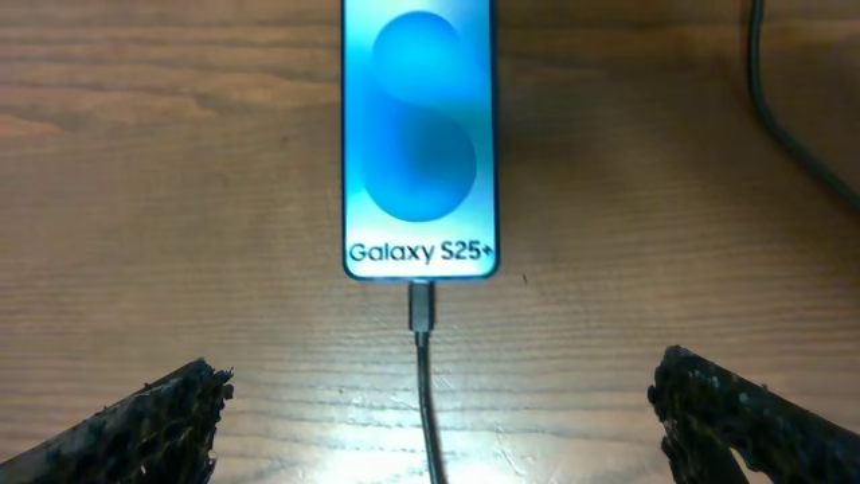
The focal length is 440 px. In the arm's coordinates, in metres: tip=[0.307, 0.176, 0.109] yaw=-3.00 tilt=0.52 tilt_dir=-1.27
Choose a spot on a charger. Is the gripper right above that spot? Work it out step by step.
Charger: pixel (422, 308)
Going straight down, the gripper lands at: (449, 332)
Offset right in the picture ~ -0.012 m
Offset up in the picture ~ 0.012 m
Picture right, in the arm's axes = (cos(yaw), sin(yaw)) = (cos(-3.00), sin(-3.00)) = (-0.990, -0.141)
Picture up, in the arm's axes = (-sin(yaw), cos(yaw)) = (0.141, -0.990)
Move = offset right * picture right + offset up * picture up = -0.012 * (-0.990, -0.141) + 0.012 * (0.141, -0.990) = (0.014, -0.010) m
Target = tip + move = (0.307, 0.176) + (0.014, -0.010) = (0.321, 0.166) m
Distance to move = sqrt(0.014**2 + (-0.010)**2) = 0.017 m
Lined up (within 0.02 m)? 0.017 < 0.02, so yes
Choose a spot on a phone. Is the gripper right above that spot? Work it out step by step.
Phone: pixel (419, 135)
Going straight down, the gripper lands at: (449, 332)
Offset right in the picture ~ -0.014 m
Offset up in the picture ~ 0.095 m
Picture right, in the arm's axes = (cos(yaw), sin(yaw)) = (cos(-3.00), sin(-3.00)) = (-0.990, -0.141)
Picture up, in the arm's axes = (-sin(yaw), cos(yaw)) = (0.141, -0.990)
Move = offset right * picture right + offset up * picture up = -0.014 * (-0.990, -0.141) + 0.095 * (0.141, -0.990) = (0.027, -0.092) m
Target = tip + move = (0.307, 0.176) + (0.027, -0.092) = (0.334, 0.084) m
Distance to move = sqrt(0.027**2 + (-0.092)**2) = 0.096 m
Lined up (within 0.02 m)? 0.096 >= 0.02, so no
